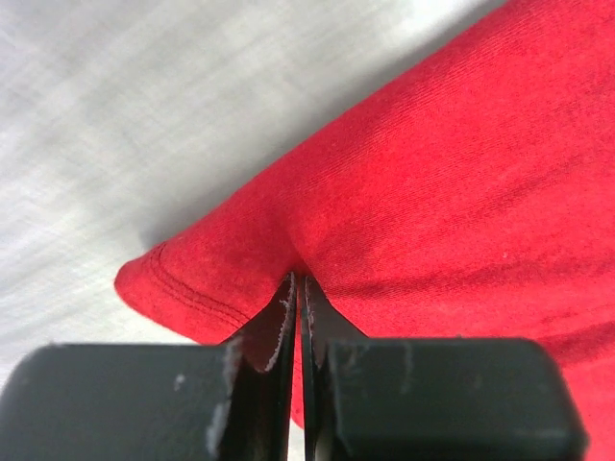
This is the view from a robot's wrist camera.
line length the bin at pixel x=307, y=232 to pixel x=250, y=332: Not in the image
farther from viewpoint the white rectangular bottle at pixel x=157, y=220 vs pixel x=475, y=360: Not in this picture
pixel x=211, y=157 depth (from camera): 0.129 m
distance from camera to the red cloth at pixel x=423, y=183: 0.124 m
